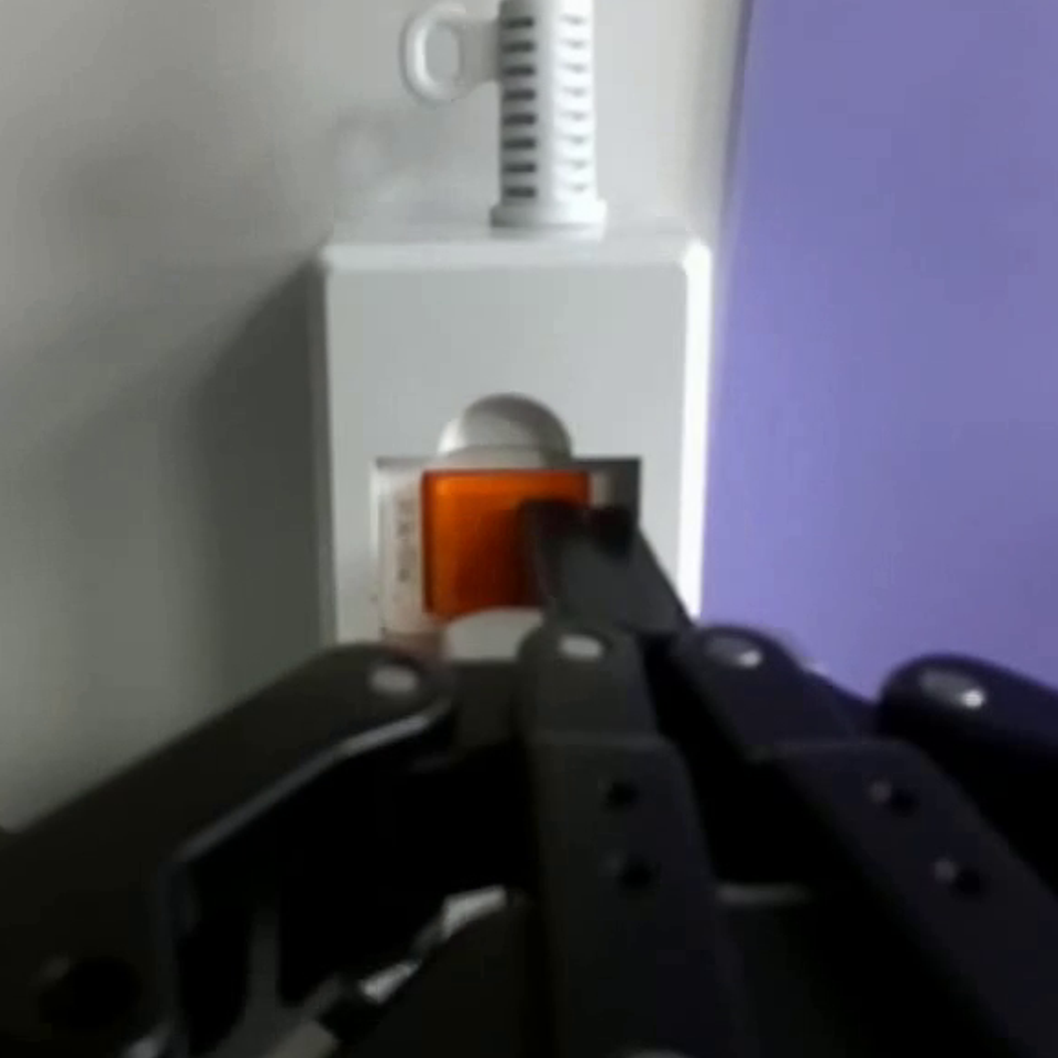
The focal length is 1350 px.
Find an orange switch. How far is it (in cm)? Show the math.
Position in the image: (475, 571)
Edges: (506, 470), (506, 606)
Size in pixels = 606 - 470 = 136 px
Actual size ≈ 1.7 cm
Depth = focal length × actual size / size in pixels = 1350 × 1.7 / 136 = 16.9 cm
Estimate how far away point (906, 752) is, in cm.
10.4
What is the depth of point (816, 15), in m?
0.185
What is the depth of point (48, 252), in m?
0.214
